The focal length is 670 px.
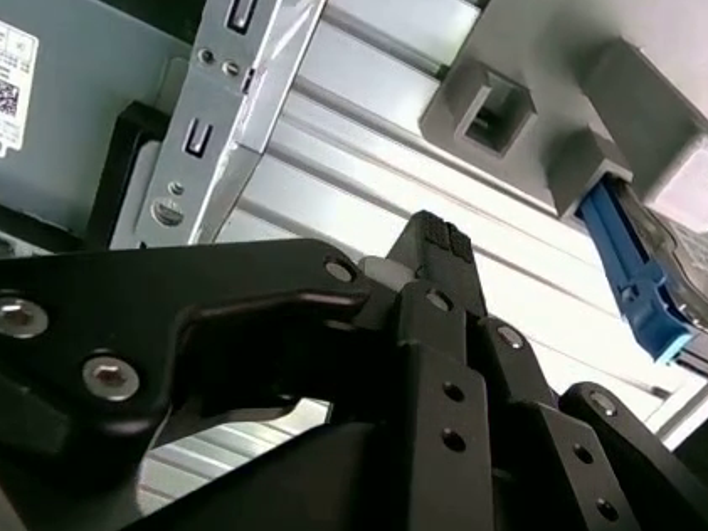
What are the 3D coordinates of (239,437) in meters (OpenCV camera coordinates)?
(-0.085, 0.129, 0.494)

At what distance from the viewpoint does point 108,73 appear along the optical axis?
0.198 metres

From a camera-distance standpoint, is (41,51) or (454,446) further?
(41,51)

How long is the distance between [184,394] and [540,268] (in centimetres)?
33.2

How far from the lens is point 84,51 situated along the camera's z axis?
19.5 cm

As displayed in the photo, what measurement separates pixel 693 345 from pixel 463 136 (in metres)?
0.142

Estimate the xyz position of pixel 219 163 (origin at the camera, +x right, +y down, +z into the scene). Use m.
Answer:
(-0.038, -0.029, 0.195)

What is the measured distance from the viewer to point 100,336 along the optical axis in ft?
0.256

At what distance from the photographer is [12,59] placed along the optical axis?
0.199 metres

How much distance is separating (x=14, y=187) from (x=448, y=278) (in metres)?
0.155

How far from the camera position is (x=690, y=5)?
0.309 m

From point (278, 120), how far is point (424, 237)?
22.8 centimetres

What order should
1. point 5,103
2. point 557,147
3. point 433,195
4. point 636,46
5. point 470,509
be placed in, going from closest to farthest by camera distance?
point 470,509 → point 5,103 → point 636,46 → point 557,147 → point 433,195

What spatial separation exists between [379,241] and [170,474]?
10.74 inches

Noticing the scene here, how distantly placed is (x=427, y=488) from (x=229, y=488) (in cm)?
2.2

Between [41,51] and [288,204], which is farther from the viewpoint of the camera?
[288,204]

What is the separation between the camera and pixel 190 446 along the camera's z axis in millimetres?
505

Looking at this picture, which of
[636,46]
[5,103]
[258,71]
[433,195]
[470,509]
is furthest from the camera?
[433,195]

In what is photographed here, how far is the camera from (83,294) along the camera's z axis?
8.3cm

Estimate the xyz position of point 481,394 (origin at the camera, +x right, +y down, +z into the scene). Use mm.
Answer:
(19, 19, 97)

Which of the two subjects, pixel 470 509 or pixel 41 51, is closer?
pixel 470 509

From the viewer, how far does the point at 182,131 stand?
0.189 meters

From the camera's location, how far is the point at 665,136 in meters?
0.221
